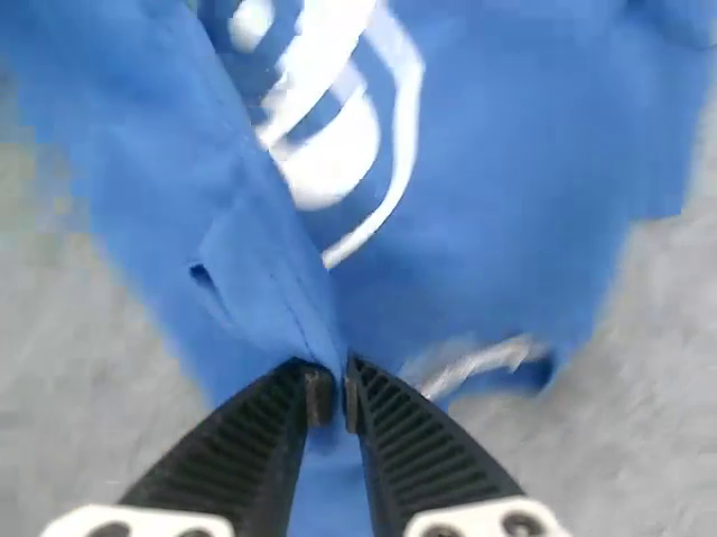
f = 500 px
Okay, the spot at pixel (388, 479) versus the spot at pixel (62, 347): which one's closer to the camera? The spot at pixel (388, 479)
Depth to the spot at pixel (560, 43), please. 18.4 cm
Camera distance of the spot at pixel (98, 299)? 18.2 cm
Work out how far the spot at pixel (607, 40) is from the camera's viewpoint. 18.7 cm
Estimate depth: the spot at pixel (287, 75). 16.6 cm
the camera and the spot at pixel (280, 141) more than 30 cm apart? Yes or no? No
